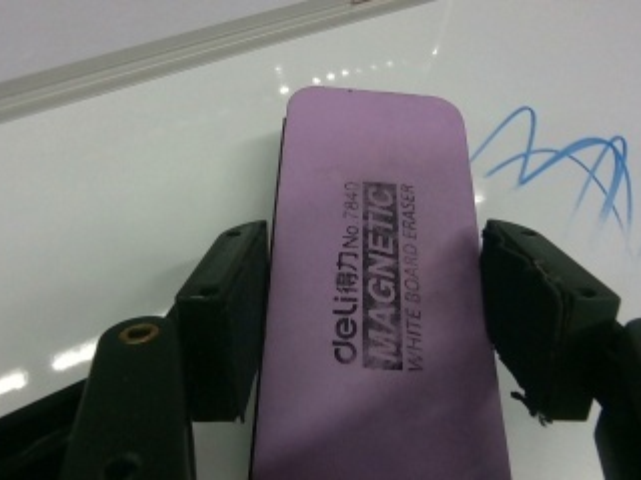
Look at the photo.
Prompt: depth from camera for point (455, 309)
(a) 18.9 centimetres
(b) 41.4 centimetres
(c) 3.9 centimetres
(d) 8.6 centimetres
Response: d

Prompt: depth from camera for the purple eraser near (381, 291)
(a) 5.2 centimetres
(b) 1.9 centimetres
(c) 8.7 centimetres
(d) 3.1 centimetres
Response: c

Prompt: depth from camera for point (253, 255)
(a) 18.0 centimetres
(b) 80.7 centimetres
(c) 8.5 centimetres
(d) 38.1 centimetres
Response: c

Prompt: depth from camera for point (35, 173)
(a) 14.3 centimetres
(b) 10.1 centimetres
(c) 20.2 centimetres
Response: a

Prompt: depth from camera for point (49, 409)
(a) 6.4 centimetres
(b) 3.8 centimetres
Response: a

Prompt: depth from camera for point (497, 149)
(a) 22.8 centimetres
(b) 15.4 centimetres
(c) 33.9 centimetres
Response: b

